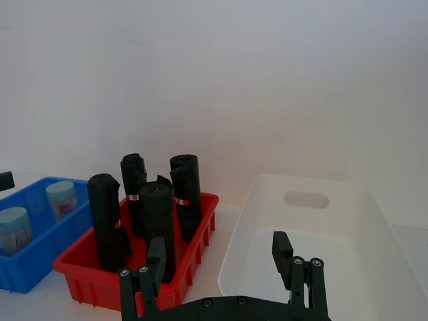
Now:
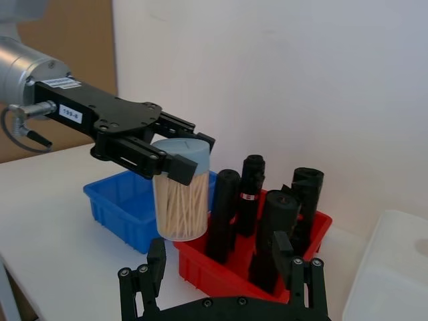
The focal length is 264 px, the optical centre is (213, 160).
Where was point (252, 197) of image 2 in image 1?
[138, 196]
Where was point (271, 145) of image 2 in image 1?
[153, 142]
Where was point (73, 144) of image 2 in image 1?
out of view
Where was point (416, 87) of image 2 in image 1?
[255, 67]
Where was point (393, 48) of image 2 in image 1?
[230, 36]
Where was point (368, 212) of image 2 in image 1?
[249, 182]
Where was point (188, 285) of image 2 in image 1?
[85, 306]
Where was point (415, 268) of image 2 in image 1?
[288, 217]
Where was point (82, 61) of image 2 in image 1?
out of view
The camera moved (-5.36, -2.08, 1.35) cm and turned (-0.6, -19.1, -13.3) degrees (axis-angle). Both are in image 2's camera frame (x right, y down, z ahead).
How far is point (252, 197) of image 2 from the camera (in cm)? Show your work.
In image 1: (138, 196)
Lens distortion: small
Corrected for the turn = (138, 196) rotated by (0.6, 19.1, 13.3) degrees = (222, 184)
Disparity in x = 222 - 252 = -30 px
Pixels from centre = 222 - 213 = 9 px
Depth = (focal length * move right - pixels from centre * move ahead) / disparity = (264 * (-5.36) - 9 * 1.35) / (-30) = (-1415.04 - 12.15) / (-30) = -1427.19 / (-30) = 47.6 cm
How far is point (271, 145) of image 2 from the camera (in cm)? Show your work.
In image 1: (153, 142)
Lens distortion: small
Corrected for the turn = (153, 142) rotated by (0.6, 19.1, 13.3) degrees = (247, 137)
Disparity in x = 247 - 271 = -24 px
Pixels from centre = 247 - 213 = 34 px
Depth = (focal length * move right - pixels from centre * move ahead) / disparity = (264 * (-5.36) - 34 * 1.35) / (-24) = (-1415.04 - 45.9) / (-24) = -1460.94 / (-24) = 60.9 cm
